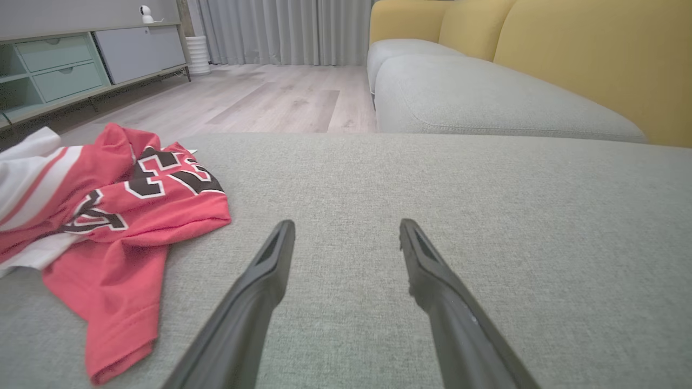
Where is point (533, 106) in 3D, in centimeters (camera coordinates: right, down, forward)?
(43.2, -23.2, 59.7)

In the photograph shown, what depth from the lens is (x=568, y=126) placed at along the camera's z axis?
0.547 meters

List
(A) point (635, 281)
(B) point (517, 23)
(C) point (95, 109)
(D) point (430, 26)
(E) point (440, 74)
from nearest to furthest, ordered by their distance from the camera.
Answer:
1. (A) point (635, 281)
2. (E) point (440, 74)
3. (B) point (517, 23)
4. (C) point (95, 109)
5. (D) point (430, 26)

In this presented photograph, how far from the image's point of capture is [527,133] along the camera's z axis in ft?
1.803

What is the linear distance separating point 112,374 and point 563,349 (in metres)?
0.234

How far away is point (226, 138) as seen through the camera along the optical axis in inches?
15.33

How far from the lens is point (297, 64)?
340.8 centimetres

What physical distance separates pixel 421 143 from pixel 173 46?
281.7cm

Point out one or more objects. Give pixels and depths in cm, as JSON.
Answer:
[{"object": "low cabinet", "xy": [81, 65], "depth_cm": 146.7}]

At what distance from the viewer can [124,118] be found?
1.625 m

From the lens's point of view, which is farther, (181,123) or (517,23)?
(181,123)

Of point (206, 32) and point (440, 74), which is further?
point (206, 32)

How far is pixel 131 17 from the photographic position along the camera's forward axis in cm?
207.0

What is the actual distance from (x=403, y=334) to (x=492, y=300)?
0.198 ft

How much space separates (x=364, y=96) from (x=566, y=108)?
161.1 centimetres

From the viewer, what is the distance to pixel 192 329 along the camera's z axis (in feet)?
0.485

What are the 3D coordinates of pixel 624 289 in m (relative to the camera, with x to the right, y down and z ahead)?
(0.177, 0.053, 0.160)

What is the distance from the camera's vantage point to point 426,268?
0.257 feet
